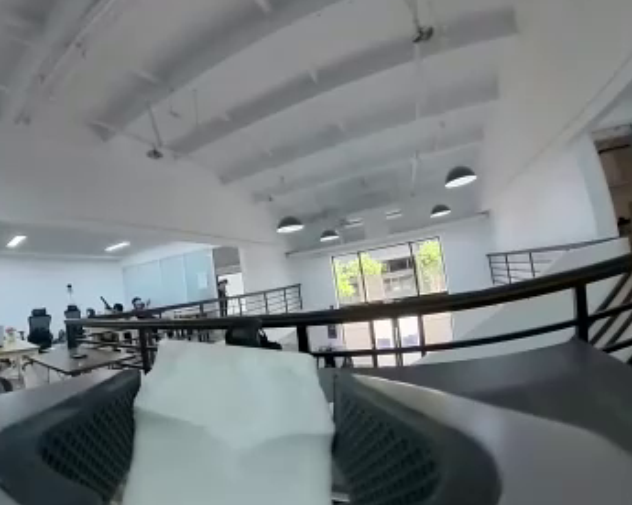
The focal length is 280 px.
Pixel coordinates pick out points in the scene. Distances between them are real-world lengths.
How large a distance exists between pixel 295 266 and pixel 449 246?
397.8 centimetres

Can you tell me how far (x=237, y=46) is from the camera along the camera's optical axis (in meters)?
2.422

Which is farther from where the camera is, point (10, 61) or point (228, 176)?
point (228, 176)

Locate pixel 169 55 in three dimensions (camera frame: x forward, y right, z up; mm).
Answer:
(2392, -1509, 2236)

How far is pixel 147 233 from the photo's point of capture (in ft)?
13.122

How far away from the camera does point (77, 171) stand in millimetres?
2767

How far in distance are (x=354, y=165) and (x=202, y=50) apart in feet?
15.003

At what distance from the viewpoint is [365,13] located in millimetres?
2634

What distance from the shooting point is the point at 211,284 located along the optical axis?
5.775 m

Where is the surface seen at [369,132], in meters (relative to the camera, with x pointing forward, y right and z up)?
(5.042, 1.049, 2.196)

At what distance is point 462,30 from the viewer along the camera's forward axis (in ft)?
9.804

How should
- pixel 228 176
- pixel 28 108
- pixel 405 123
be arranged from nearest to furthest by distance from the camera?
pixel 28 108, pixel 405 123, pixel 228 176

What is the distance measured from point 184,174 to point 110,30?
3253mm

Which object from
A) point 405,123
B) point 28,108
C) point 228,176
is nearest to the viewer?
point 28,108

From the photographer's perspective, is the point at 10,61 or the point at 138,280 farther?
the point at 138,280

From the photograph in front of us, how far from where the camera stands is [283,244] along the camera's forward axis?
24.710 ft

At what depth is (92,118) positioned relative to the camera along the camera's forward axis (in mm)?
2788

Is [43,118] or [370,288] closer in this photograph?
[43,118]

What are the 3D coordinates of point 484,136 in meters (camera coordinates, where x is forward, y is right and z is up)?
(5.625, 3.727, 2.411)

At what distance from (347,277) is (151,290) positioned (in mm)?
4829

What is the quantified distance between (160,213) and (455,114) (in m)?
5.664

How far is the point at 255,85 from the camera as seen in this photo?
136.75 inches

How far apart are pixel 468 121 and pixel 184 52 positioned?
5.281 meters
